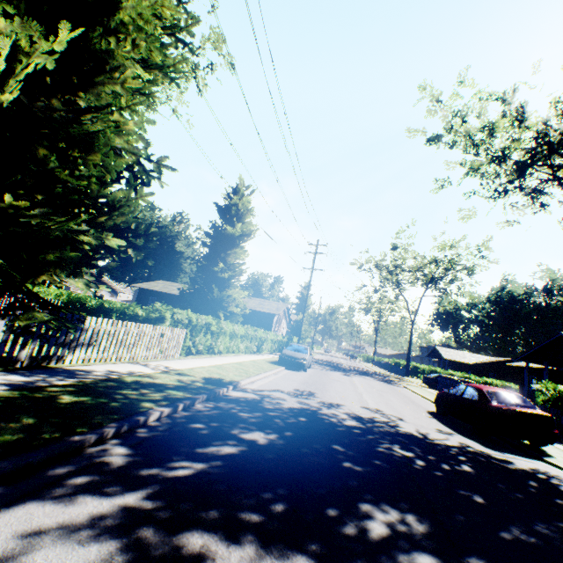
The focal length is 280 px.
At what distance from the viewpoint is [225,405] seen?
22.1 feet

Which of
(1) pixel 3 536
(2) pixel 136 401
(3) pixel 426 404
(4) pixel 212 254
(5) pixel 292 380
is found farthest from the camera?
(4) pixel 212 254

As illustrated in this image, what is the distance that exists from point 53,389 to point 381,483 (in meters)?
5.68

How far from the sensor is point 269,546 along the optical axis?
2.49 meters

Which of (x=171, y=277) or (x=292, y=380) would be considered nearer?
(x=292, y=380)

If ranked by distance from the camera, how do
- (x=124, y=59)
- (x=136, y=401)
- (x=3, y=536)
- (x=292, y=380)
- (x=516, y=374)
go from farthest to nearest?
(x=516, y=374)
(x=292, y=380)
(x=124, y=59)
(x=136, y=401)
(x=3, y=536)

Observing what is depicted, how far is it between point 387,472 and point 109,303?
419 inches

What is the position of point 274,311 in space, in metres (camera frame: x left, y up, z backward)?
(0.83, -3.81, -35.31)

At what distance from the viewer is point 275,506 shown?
10.2 ft

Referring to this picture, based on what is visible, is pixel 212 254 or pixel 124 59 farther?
pixel 212 254

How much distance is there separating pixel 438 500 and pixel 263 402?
4611mm

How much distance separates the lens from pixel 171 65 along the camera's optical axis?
7.70 meters

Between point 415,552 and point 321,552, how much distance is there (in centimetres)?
106

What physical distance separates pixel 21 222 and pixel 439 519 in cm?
776

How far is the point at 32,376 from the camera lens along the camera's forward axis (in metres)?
5.41

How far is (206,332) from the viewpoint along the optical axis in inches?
593

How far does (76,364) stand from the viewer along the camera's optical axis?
23.0 feet

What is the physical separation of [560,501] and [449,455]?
71.3 inches

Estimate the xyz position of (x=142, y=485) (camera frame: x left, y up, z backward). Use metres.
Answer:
(1.48, -2.17, -2.99)

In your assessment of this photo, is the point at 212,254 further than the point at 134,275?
No

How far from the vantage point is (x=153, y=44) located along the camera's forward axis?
5.86 metres

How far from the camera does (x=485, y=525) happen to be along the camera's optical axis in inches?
143

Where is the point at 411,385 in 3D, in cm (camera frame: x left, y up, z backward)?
(-1158, -930, -2512)
